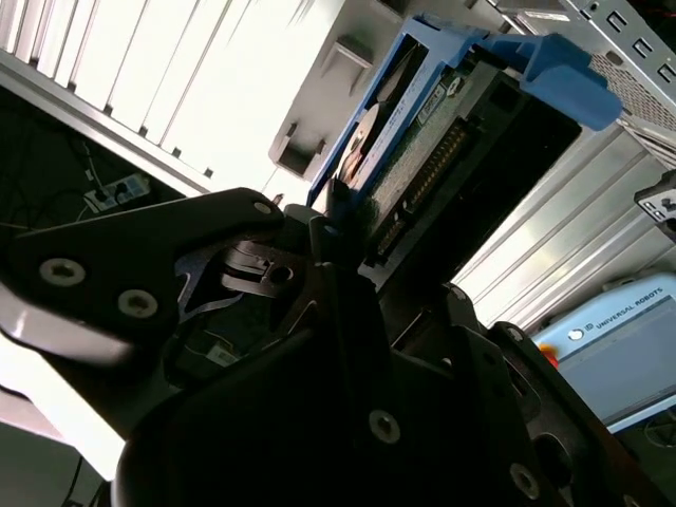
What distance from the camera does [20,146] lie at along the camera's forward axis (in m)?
1.333

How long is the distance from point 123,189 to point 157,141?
107.7cm

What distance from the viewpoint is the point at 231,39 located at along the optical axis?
39.6 centimetres

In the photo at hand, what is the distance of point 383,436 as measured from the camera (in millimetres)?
66

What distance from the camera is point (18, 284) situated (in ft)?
0.207

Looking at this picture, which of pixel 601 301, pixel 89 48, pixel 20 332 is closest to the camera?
pixel 20 332

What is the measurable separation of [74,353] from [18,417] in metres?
0.029

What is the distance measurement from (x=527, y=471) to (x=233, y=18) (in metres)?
0.425

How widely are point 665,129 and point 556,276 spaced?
0.245 metres

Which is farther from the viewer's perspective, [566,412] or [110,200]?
[110,200]

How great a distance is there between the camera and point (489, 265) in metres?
0.510

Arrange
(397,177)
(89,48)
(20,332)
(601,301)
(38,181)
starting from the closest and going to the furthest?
(20,332)
(397,177)
(89,48)
(601,301)
(38,181)

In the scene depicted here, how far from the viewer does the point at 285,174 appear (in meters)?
0.464

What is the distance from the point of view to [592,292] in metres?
0.518

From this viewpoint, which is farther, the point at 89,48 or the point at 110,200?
the point at 110,200

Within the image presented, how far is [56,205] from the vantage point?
143.1 cm

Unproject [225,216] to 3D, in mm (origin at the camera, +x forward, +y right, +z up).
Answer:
(102, -27, 9)

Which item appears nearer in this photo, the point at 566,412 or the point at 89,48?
the point at 566,412

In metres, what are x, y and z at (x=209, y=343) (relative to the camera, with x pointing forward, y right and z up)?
(1.709, -0.520, -0.378)

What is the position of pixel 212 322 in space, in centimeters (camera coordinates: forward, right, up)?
(165.5, -49.1, -28.2)

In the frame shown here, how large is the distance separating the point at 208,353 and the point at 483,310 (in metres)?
1.436

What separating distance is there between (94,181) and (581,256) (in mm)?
1431

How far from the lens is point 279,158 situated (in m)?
0.421
